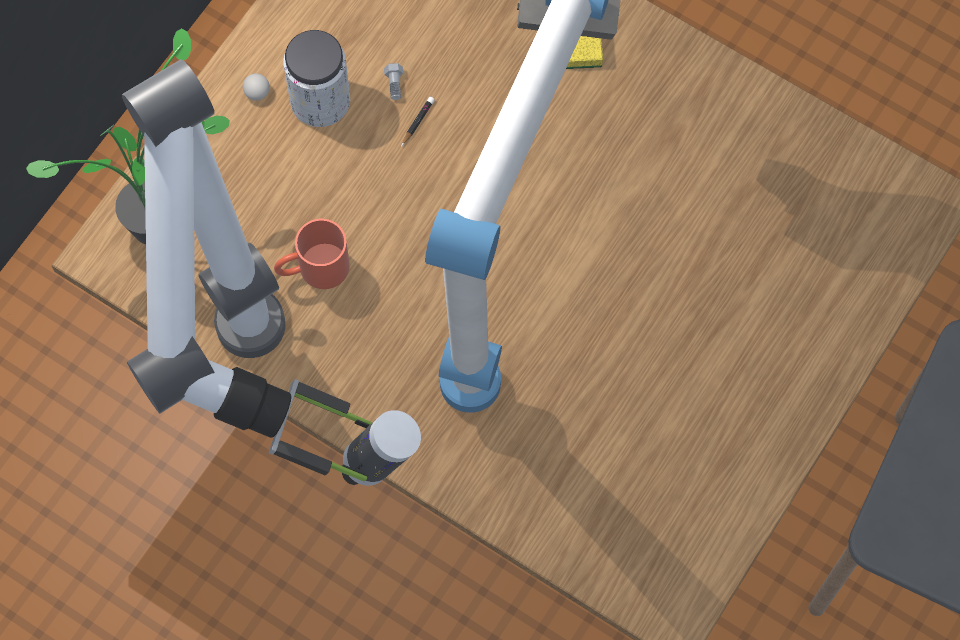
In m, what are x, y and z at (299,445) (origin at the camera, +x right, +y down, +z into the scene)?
(-0.317, 0.220, 3.855)

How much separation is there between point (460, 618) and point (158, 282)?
128.4 centimetres

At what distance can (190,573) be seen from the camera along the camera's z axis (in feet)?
12.389

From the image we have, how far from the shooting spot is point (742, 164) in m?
3.250

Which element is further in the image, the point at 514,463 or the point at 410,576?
the point at 410,576

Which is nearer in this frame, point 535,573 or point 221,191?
point 221,191

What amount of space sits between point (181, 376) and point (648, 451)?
746 mm

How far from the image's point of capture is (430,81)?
10.808 ft

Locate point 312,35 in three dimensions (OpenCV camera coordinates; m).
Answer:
(-0.240, -0.408, 3.150)

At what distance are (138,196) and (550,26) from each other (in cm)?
76.7

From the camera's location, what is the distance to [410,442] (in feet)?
8.882

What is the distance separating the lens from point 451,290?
2.657 m

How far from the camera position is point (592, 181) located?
3.240 m

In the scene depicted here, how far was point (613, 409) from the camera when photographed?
3120 mm

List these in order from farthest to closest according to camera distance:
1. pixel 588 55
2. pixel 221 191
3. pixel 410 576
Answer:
pixel 410 576 > pixel 588 55 > pixel 221 191

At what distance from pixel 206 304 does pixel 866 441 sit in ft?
4.260

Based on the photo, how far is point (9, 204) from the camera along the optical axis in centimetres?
383.9
